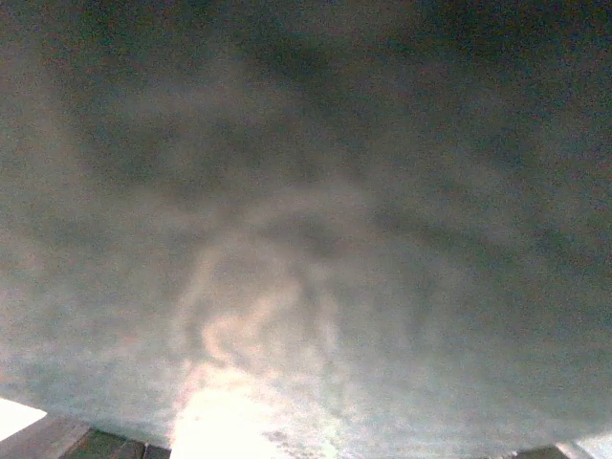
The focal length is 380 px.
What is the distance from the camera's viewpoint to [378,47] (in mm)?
10

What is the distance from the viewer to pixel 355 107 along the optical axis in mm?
10

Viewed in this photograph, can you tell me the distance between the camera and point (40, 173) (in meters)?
0.012

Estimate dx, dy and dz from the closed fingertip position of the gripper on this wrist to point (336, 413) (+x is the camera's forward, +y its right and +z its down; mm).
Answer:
(-70, 1, -21)

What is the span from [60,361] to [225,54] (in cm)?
2.2

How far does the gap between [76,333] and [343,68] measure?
0.019 metres

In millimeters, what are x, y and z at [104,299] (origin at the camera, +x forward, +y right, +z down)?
(16, -9, 3)

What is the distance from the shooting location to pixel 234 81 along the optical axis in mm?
10

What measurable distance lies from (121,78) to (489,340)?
0.054 ft

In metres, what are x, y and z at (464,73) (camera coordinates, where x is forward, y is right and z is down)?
(0.010, 0.004, -0.004)

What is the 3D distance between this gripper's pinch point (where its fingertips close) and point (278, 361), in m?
0.081

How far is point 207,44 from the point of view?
0.010 meters

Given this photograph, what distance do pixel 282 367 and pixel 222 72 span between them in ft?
0.050

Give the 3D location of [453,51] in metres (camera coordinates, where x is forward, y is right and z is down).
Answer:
(0.010, 0.004, -0.005)

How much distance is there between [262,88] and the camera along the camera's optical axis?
0.033 feet

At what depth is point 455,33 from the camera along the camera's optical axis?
1.0 centimetres

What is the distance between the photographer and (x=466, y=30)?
10 mm

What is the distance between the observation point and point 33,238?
14mm
